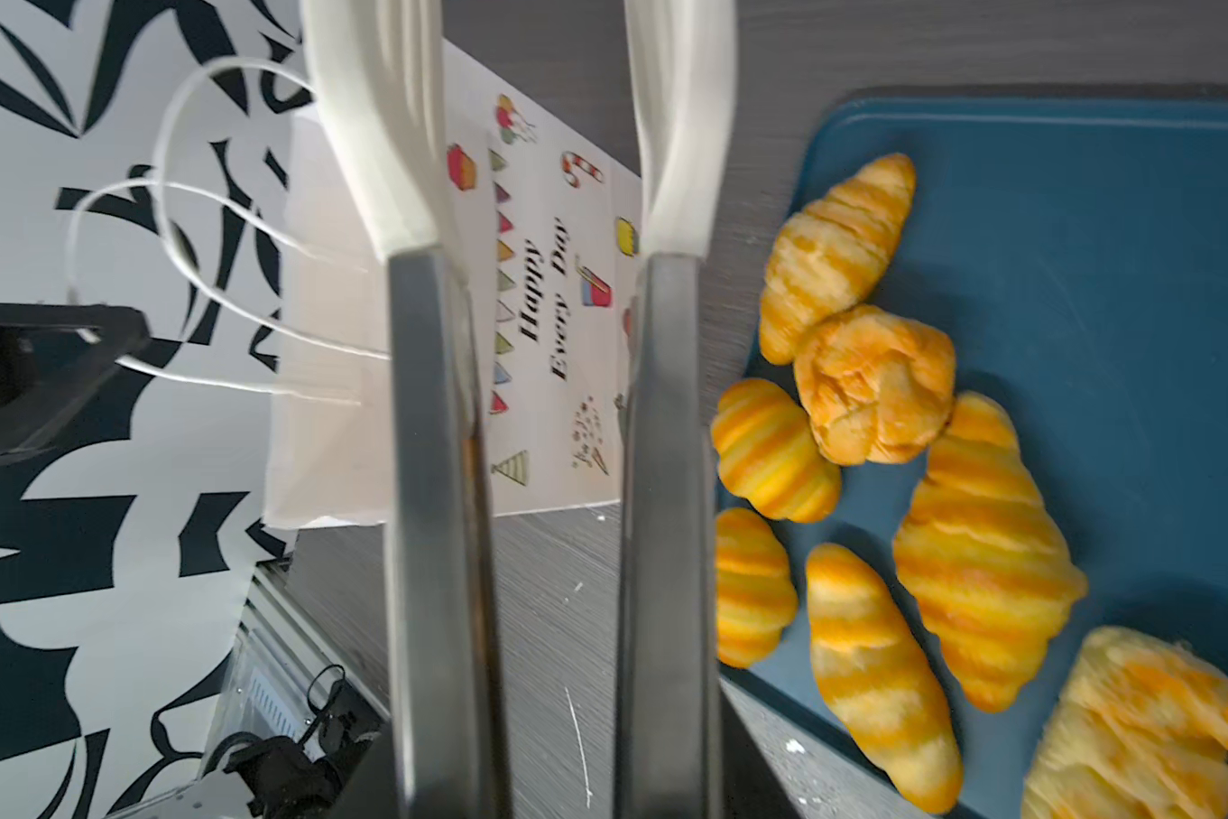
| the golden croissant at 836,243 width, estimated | 65 mm |
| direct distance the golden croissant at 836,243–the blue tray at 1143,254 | 150 mm |
